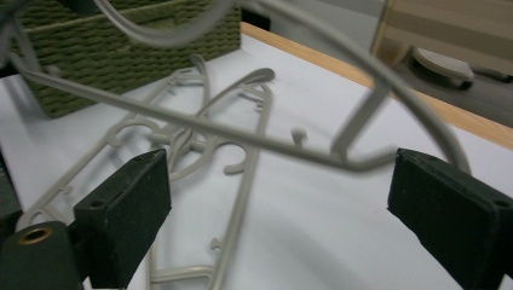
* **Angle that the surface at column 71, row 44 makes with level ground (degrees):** 82
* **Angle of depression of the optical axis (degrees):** 44
